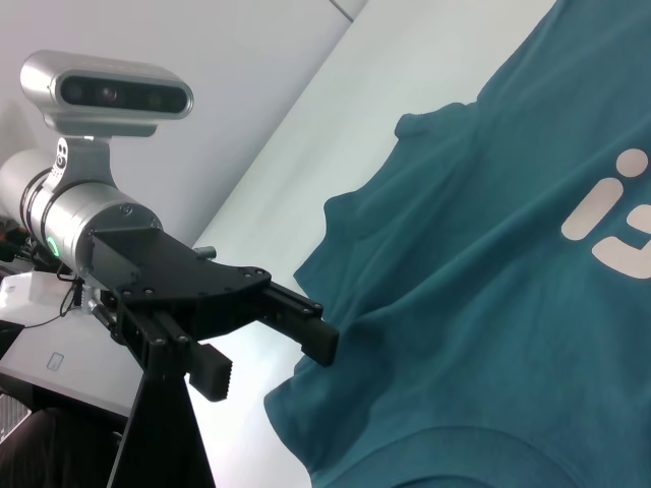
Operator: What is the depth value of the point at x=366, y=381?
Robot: The camera is 14.1 in from the point at x=366, y=381.
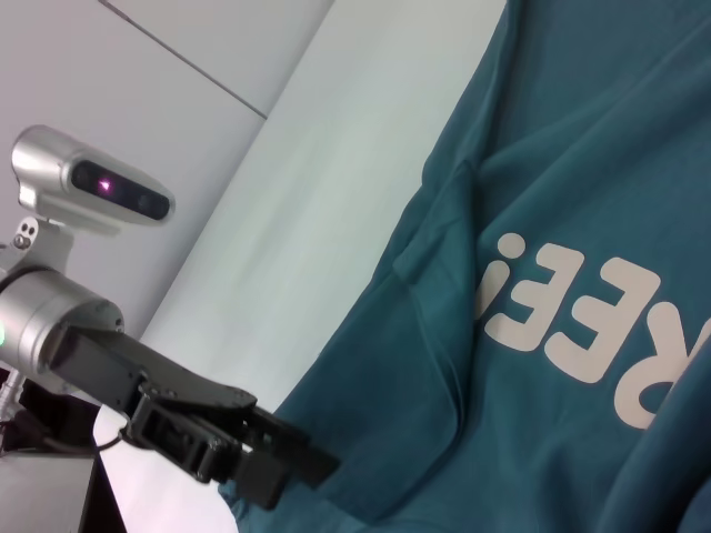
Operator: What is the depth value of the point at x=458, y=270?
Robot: The camera is 14.0 in from the point at x=458, y=270.
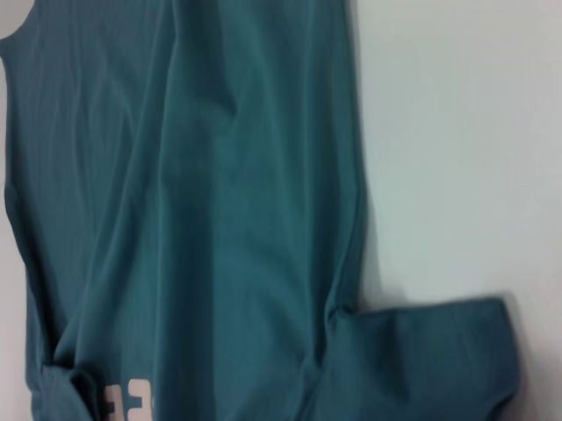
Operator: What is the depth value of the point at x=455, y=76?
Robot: The camera is 8.7 in from the point at x=455, y=76.
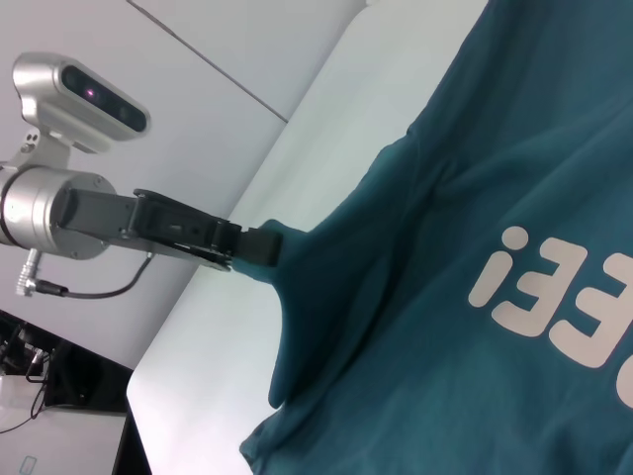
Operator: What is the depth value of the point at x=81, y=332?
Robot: The camera is 30.5 in from the point at x=81, y=332.
